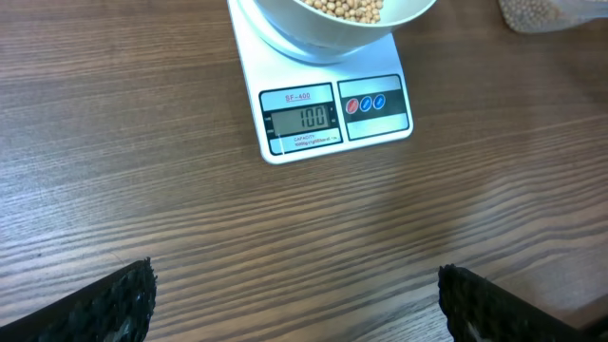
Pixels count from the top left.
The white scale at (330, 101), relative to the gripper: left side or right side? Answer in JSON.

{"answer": "right"}

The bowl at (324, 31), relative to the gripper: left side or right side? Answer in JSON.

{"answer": "right"}

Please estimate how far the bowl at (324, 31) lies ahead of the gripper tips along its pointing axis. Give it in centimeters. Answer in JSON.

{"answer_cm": 16.0}

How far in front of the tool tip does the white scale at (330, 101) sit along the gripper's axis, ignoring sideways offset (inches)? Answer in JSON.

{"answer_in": 8.0}

